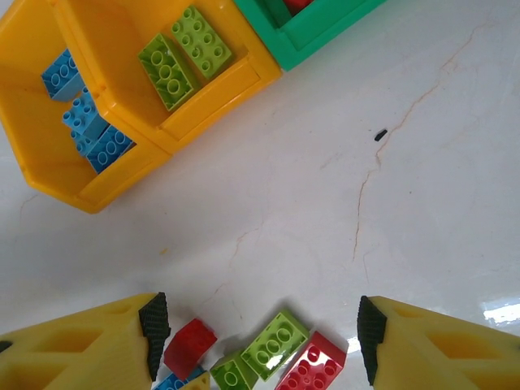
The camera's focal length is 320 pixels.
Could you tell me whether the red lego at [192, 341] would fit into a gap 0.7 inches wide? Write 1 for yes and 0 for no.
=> 0
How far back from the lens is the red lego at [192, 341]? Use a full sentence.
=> The z-distance from the camera to the red lego at [192, 341] is 11.7 inches.
